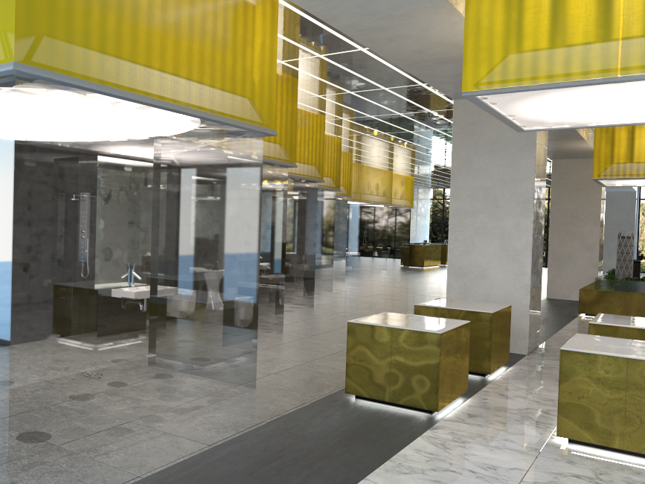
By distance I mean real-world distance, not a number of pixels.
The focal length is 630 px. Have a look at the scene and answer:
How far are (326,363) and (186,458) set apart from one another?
5.62m

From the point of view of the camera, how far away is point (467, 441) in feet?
27.1

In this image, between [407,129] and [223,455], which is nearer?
[223,455]

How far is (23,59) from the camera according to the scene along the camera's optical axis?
5413 mm

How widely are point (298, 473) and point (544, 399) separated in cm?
541

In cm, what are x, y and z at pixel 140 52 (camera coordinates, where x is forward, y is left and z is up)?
(690, 201, 215)

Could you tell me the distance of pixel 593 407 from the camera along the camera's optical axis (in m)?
8.38

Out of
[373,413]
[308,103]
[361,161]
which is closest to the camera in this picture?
[373,413]

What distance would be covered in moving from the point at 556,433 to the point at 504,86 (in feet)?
13.6

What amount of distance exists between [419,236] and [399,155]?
2307 centimetres

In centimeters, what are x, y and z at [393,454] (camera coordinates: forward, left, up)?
(751, -73, -236)

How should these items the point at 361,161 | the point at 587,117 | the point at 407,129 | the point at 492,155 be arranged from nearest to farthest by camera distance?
the point at 587,117 < the point at 492,155 < the point at 407,129 < the point at 361,161

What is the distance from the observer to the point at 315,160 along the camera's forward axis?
1964 centimetres

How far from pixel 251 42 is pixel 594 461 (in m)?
6.60

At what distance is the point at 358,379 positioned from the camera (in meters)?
9.55

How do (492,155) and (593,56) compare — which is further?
(492,155)

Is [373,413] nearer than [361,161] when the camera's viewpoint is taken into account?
Yes

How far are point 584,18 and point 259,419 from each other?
232 inches

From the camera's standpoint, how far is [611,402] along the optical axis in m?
8.30

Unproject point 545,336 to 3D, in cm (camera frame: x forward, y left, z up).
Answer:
(1744, -521, -229)

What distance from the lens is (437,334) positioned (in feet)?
29.8

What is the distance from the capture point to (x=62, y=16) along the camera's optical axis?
19.1 feet

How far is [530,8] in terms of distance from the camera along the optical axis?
8.03 meters
